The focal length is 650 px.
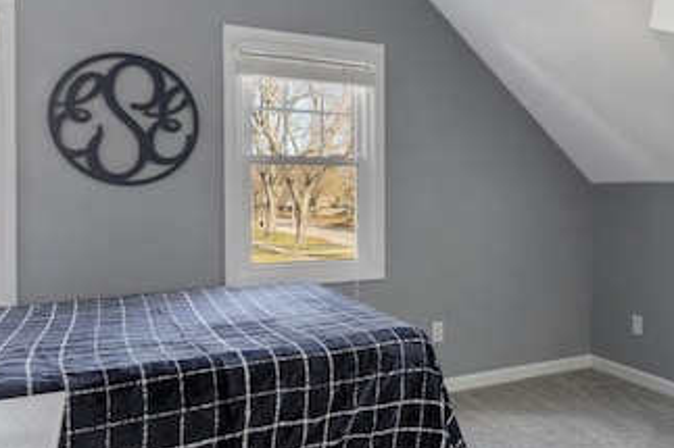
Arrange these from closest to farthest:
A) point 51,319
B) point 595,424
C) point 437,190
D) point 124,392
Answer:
point 124,392
point 51,319
point 595,424
point 437,190

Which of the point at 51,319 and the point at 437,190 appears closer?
the point at 51,319

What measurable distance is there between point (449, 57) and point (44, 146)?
2.01 m

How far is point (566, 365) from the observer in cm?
385

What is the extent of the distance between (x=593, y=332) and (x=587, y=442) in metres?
1.25

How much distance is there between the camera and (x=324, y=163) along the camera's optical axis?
11.3ft

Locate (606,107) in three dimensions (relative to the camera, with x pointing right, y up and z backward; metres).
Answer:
(1.35, 0.59, -3.10)

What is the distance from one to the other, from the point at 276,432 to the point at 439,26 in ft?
8.32

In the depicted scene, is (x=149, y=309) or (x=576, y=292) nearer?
(x=149, y=309)

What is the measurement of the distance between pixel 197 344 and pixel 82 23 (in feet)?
5.64

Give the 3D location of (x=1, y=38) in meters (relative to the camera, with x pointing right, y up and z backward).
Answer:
(-1.30, 0.74, -2.89)

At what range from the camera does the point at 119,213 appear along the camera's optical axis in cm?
308

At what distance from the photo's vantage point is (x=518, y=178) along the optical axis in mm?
3743

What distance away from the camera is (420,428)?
1883mm

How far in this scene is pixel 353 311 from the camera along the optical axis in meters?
2.27

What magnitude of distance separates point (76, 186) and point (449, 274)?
6.13 feet

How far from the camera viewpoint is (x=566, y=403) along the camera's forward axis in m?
3.30

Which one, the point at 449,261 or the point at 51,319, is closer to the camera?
the point at 51,319

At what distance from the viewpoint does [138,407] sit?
1672mm

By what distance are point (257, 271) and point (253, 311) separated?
2.85ft

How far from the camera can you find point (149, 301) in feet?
9.33

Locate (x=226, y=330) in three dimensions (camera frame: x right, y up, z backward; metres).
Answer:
(-0.33, -0.33, -2.13)

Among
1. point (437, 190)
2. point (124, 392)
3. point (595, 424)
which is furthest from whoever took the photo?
point (437, 190)
